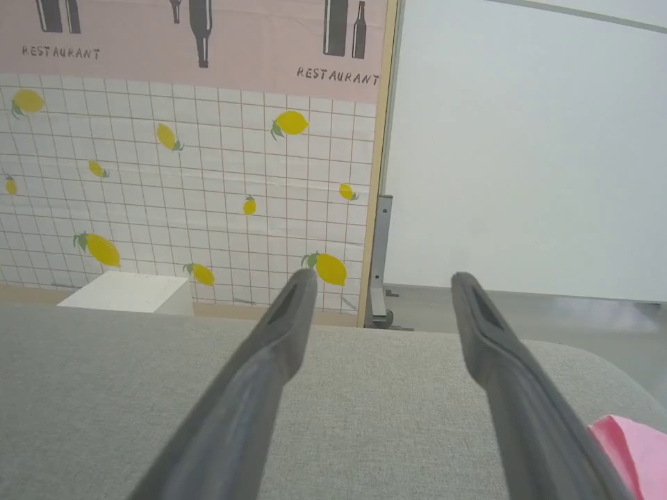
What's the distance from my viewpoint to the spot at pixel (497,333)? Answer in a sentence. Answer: Judging by eye, the spot at pixel (497,333) is 7.9 cm from the camera.
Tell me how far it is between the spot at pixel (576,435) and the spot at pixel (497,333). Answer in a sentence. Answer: In the real scene, the spot at pixel (576,435) and the spot at pixel (497,333) are separated by 2.7 cm, point to point.
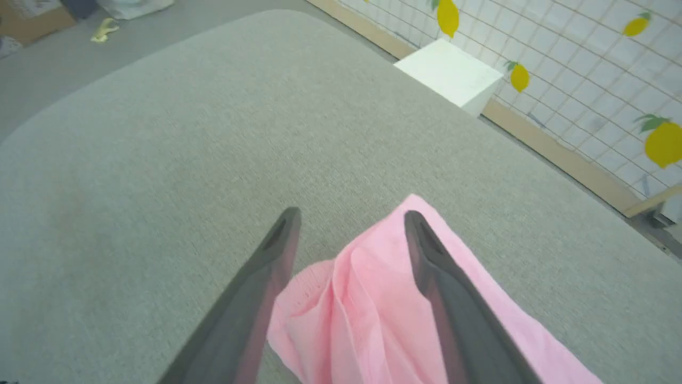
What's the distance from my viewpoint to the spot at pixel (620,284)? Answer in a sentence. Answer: Judging by eye, the spot at pixel (620,284) is 21.0 cm from the camera.
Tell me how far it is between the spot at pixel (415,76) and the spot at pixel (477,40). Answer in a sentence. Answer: In the real scene, the spot at pixel (415,76) and the spot at pixel (477,40) are separated by 20.1 cm, point to point.
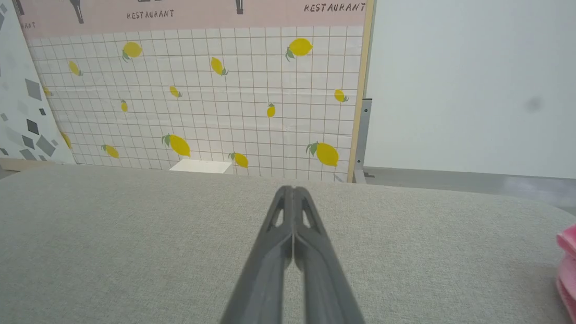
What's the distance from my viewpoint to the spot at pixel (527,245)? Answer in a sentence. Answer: Judging by eye, the spot at pixel (527,245) is 29.2 cm from the camera.
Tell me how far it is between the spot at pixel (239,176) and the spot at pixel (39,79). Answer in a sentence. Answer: In the real scene, the spot at pixel (239,176) and the spot at pixel (39,79) are separated by 112.5 cm, point to point.
